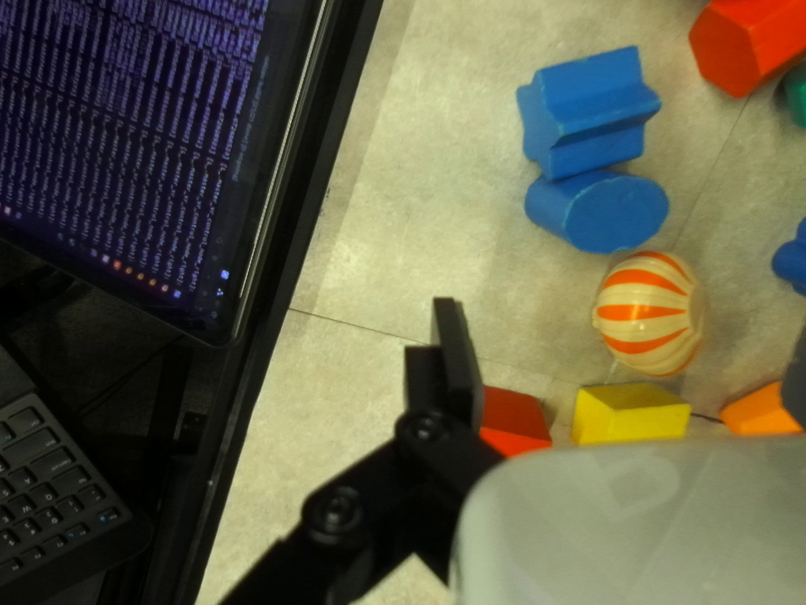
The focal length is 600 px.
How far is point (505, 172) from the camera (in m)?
0.264
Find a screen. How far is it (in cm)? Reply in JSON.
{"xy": [80, 145], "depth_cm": 25.3}
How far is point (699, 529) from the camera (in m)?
0.070
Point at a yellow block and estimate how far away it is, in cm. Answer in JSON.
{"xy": [631, 414], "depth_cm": 28.0}
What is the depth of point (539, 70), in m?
0.226
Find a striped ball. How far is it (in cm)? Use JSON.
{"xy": [647, 313], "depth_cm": 25.1}
